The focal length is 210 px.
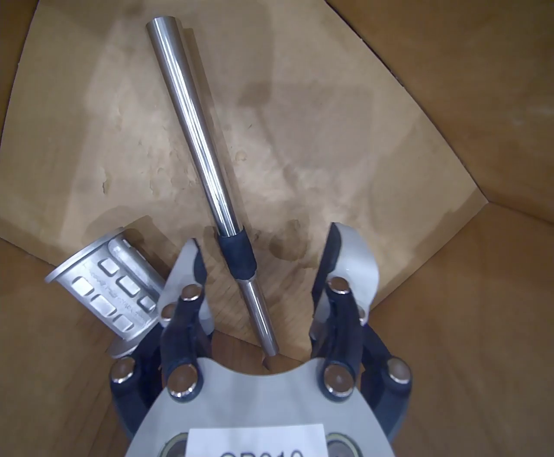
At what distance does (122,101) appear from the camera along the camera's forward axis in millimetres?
108

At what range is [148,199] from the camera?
13.3 cm

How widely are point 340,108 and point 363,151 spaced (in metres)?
0.031

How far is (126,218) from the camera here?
13.7cm

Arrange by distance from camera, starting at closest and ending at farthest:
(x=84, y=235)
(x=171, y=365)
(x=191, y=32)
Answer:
(x=171, y=365) < (x=191, y=32) < (x=84, y=235)

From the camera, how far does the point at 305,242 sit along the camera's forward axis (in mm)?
161

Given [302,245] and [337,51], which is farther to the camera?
[302,245]

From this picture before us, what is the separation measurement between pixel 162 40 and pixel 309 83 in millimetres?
75

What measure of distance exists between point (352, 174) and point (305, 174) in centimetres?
3.3

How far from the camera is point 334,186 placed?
144 millimetres

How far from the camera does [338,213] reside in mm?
153

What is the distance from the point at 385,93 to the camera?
12.1cm

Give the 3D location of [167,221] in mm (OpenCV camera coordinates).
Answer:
(-71, -5, 141)

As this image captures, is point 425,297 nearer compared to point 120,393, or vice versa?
point 120,393

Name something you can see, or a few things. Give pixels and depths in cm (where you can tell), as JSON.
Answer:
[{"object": "cardboard box", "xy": [329, 130], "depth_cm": 12.7}, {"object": "metal drum", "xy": [108, 286]}, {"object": "steel tube", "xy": [194, 130], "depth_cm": 9.5}]

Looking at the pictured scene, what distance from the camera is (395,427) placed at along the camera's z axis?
2.40 inches

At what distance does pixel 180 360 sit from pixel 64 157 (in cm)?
13.6

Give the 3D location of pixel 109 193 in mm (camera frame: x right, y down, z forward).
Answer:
(-103, -22, 128)
